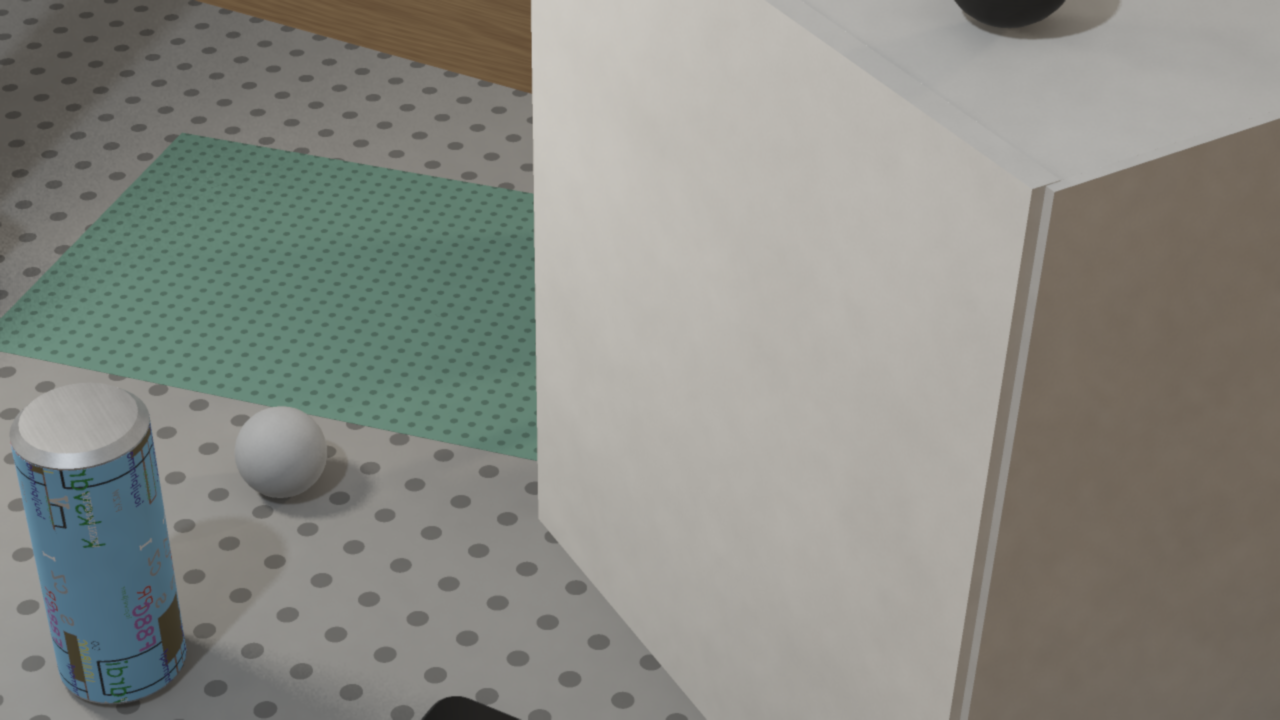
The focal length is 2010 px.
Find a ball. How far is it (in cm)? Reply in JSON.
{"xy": [280, 452], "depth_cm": 92.0}
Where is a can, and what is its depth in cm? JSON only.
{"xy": [100, 540], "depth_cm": 78.1}
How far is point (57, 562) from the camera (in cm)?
78.9
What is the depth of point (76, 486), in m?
0.764
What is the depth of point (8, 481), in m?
0.954
